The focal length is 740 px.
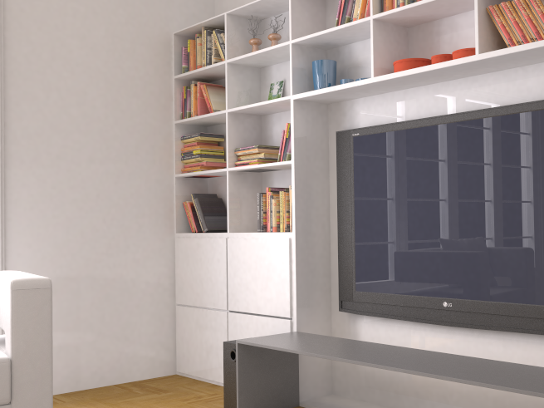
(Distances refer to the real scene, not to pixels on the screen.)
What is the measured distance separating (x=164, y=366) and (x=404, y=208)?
2.32 metres

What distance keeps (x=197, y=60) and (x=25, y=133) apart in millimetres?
1267

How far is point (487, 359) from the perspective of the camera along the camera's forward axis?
3.27 m

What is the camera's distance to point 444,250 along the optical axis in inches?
147

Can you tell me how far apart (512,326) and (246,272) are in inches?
72.2

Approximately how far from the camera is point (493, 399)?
3.58m

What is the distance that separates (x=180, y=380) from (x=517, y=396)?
8.14 feet

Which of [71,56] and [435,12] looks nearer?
[435,12]

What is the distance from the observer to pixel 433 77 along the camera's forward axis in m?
3.73

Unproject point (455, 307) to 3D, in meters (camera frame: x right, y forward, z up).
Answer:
(0.93, 3.67, -0.53)

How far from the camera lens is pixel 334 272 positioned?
4.50 metres

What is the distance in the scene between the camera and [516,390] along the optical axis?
2.67 metres

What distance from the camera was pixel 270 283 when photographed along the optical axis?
4513 millimetres

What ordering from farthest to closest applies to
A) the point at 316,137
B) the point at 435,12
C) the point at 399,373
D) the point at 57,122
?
the point at 57,122, the point at 316,137, the point at 399,373, the point at 435,12

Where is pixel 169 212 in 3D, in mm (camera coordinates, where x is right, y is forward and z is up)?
(-739, 5390, -60)

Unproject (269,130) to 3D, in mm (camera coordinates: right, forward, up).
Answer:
(-15, 5010, 501)

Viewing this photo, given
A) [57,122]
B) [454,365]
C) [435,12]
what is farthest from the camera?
[57,122]

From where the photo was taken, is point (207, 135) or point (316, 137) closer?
point (316, 137)

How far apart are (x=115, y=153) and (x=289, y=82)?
1.30m

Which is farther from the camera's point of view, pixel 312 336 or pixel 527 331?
pixel 312 336

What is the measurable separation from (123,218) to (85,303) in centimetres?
63

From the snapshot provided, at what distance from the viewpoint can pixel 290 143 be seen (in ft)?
14.7

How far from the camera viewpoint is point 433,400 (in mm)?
3879
